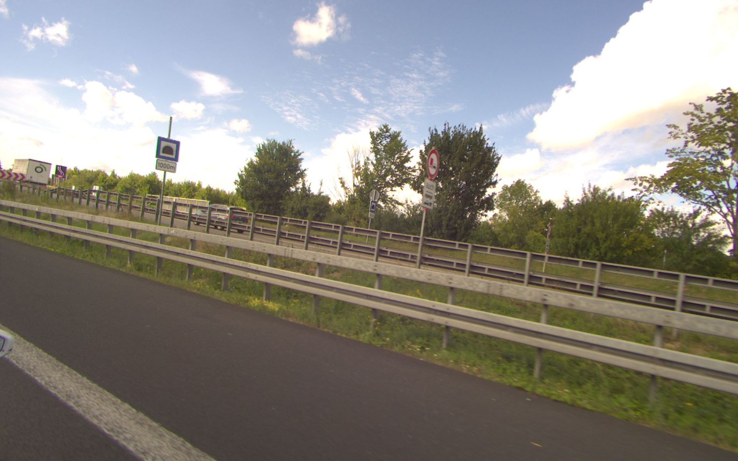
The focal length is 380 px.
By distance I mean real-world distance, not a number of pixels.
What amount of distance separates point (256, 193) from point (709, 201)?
3356cm

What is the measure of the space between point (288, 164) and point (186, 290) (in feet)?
99.0

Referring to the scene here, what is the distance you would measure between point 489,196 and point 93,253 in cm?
2251

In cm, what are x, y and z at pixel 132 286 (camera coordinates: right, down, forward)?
(-478, 88, 759)

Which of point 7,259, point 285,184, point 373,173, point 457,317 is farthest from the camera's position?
point 285,184

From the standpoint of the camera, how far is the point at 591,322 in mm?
7446

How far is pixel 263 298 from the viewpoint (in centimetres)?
831

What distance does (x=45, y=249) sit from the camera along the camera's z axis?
1151 centimetres

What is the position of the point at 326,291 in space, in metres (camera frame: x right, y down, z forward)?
(-0.78, 0.86, 6.69)

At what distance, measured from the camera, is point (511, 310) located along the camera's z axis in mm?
8004

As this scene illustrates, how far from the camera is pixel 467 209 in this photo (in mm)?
26993

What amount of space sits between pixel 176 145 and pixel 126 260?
6.17 m

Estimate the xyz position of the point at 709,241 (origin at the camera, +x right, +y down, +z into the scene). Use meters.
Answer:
(16.96, 0.01, 18.98)

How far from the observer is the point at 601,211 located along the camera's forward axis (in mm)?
21874

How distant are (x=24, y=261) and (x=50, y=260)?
739 millimetres

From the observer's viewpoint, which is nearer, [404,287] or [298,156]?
[404,287]

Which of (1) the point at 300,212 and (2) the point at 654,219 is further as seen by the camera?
(1) the point at 300,212

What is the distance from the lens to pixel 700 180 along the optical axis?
1953 centimetres

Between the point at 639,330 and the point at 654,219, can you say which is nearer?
the point at 639,330

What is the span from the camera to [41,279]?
7.13 m

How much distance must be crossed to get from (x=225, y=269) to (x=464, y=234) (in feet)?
69.5

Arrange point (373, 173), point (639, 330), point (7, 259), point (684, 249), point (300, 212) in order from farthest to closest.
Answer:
1. point (300, 212)
2. point (373, 173)
3. point (684, 249)
4. point (7, 259)
5. point (639, 330)

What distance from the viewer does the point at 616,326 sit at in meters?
7.24
